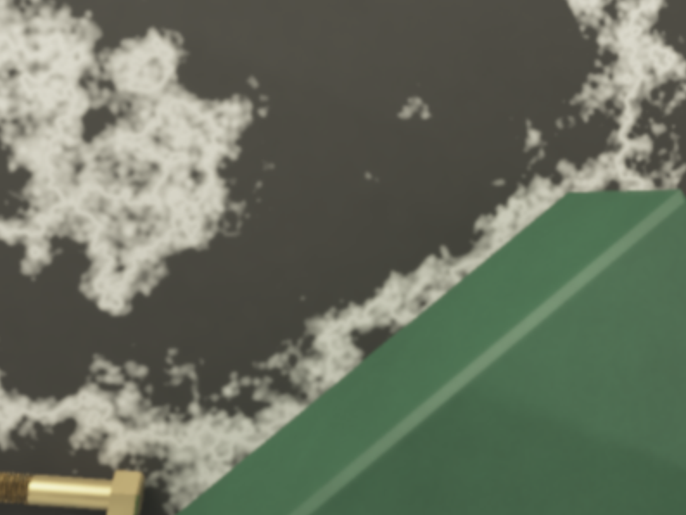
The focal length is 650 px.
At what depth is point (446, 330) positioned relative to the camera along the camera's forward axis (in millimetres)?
106

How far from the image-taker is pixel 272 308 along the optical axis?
0.119m

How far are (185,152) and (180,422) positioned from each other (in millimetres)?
49

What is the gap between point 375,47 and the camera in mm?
118

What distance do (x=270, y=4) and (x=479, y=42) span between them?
0.128 ft

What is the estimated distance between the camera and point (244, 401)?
120mm

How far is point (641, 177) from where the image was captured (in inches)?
5.02

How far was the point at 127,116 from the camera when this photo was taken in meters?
0.112

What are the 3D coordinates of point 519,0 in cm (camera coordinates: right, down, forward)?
(3.3, -4.8, 12.1)

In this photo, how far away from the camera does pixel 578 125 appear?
4.91 inches

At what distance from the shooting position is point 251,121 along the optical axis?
0.379ft

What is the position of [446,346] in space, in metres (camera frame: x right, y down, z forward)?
(0.016, 0.014, 0.101)

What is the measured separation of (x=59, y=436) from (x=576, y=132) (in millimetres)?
111

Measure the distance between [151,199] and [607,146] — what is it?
86mm
